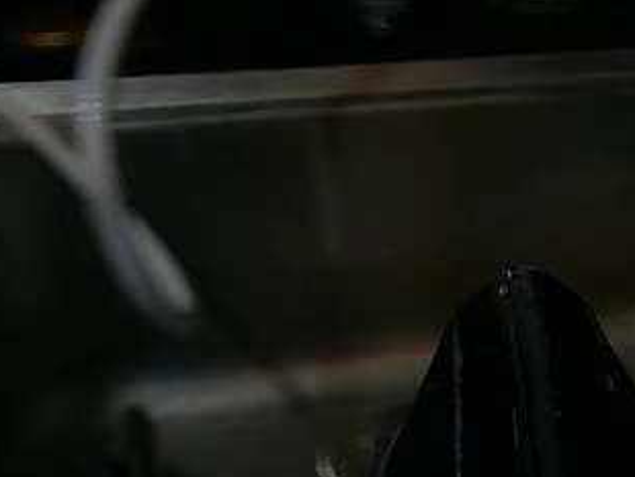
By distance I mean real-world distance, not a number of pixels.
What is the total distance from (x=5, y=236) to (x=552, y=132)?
0.310 m

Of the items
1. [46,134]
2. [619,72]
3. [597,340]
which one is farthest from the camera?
[619,72]

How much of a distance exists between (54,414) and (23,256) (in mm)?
98

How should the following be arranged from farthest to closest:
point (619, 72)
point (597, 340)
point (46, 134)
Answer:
point (619, 72) → point (46, 134) → point (597, 340)

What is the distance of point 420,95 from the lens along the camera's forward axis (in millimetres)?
479

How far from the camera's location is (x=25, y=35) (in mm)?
476

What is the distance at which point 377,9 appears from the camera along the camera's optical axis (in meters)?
0.499

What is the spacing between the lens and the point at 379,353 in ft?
1.794

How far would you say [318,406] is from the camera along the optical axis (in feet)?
1.747

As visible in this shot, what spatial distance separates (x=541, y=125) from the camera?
1.612 feet

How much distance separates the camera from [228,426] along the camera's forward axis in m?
0.520

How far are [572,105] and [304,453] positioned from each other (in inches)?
10.50

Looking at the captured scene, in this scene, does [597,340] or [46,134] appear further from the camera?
[46,134]

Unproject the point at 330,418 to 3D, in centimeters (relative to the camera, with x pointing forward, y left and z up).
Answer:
(52.8, -0.9, -11.2)

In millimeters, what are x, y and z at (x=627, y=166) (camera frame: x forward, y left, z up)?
(507, -198, 46)

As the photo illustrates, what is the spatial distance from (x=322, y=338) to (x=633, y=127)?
0.787 ft

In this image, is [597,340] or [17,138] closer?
[597,340]

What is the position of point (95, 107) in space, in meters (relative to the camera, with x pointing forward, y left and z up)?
(0.310, 0.079, 0.048)

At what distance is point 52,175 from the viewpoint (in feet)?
1.458

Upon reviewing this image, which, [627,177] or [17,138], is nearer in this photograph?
[17,138]

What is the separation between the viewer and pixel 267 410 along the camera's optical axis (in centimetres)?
52.8

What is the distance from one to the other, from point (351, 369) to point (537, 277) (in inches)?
17.84

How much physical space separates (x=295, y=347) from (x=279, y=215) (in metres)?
0.094
